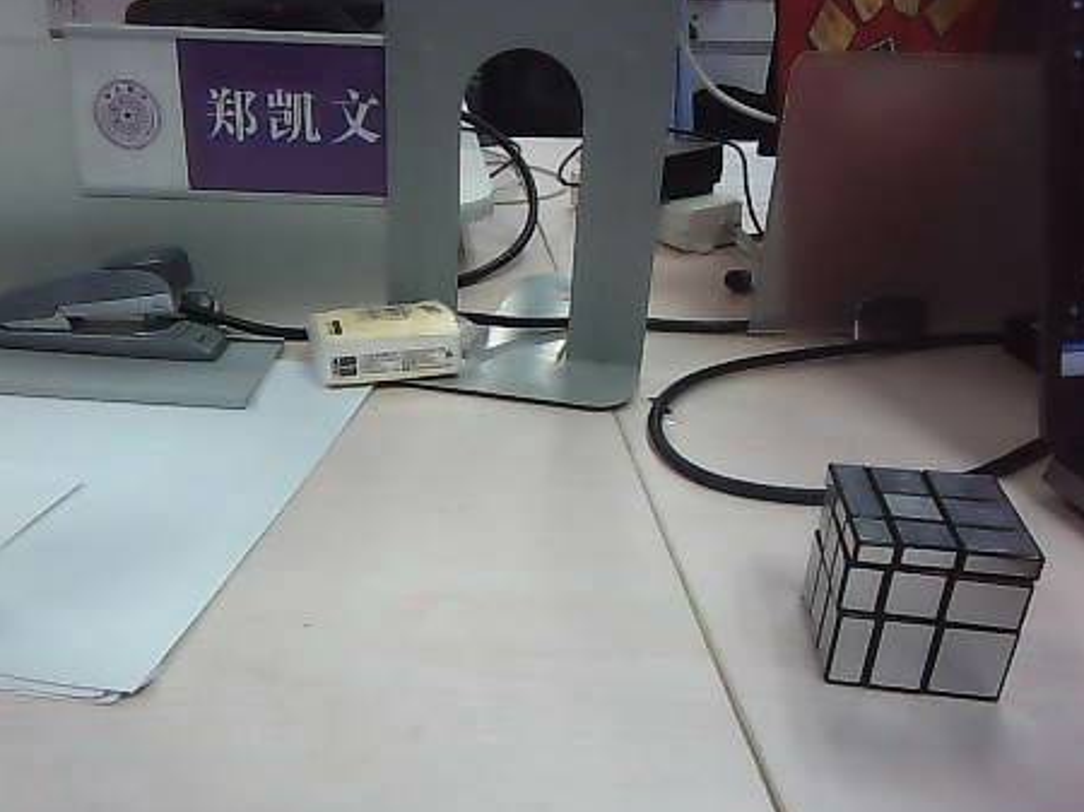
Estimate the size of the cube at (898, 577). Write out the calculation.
Actual size: about 7.3 cm
Opposite edges: (807, 568), (1029, 592)
Size in the image = sqrt((1029 - 807)^2 + (592 - 568)^2) = 223 px
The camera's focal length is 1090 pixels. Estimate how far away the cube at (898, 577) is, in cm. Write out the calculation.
Distance = focal length * actual size / size in the image = 1090 * 7.3 / 223 = 35.7 cm
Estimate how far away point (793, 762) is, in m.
0.34
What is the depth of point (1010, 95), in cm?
61.1
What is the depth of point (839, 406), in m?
0.59
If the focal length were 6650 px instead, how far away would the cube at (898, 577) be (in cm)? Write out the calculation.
Distance = focal length * actual size / size in the image = 6650 * 7.3 / 223 = 217.7 cm
